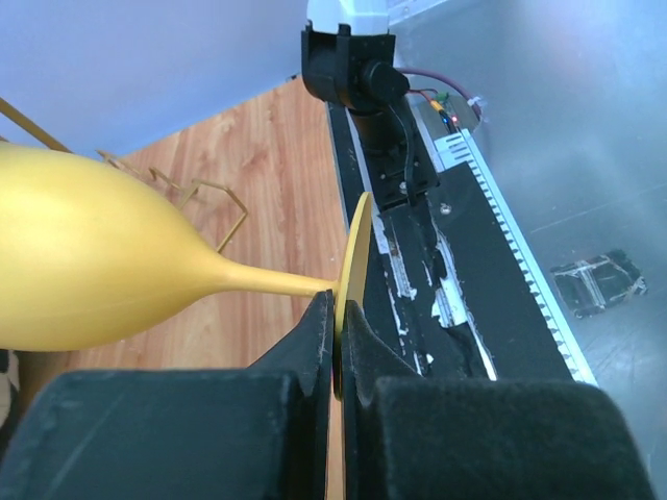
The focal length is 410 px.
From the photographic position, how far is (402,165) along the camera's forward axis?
1.446 ft

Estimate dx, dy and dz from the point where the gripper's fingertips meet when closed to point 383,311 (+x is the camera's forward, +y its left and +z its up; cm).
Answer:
(22.8, -4.1, -3.5)

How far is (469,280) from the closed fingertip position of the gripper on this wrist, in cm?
23.5

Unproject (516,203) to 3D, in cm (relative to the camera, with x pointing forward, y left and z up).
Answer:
(37.9, -16.5, 4.7)

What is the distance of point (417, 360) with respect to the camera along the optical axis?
1.109 ft

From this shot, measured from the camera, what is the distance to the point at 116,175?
0.500 ft

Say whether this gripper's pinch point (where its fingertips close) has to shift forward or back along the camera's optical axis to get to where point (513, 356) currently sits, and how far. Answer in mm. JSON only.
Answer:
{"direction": "forward", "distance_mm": 160}

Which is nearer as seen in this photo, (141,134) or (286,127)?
(286,127)

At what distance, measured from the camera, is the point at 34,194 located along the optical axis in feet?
0.433

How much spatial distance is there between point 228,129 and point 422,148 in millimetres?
336

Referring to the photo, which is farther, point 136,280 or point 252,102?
point 252,102

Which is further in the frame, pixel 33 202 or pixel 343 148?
pixel 343 148

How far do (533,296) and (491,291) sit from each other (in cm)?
3.2

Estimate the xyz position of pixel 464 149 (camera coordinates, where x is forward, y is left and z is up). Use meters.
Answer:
(0.439, -0.135, 0.113)

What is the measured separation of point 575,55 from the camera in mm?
450

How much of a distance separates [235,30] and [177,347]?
513mm

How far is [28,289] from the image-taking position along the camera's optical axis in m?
0.128

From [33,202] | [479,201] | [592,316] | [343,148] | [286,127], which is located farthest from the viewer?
[286,127]

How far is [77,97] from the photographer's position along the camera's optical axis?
711 millimetres

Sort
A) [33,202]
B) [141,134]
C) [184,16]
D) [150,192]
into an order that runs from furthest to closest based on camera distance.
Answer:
[141,134]
[184,16]
[150,192]
[33,202]

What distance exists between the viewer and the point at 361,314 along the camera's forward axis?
0.122m

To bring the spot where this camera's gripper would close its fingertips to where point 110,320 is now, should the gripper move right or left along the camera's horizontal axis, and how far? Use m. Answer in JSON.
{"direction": "left", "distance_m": 0.079}

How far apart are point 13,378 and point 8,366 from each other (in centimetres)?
1.5

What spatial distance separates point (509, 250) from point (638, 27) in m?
0.312

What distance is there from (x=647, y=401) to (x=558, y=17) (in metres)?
0.459

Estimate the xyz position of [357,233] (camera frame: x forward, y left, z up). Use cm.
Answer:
(15.2, -0.7, 0.7)

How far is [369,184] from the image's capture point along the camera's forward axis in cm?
46.6
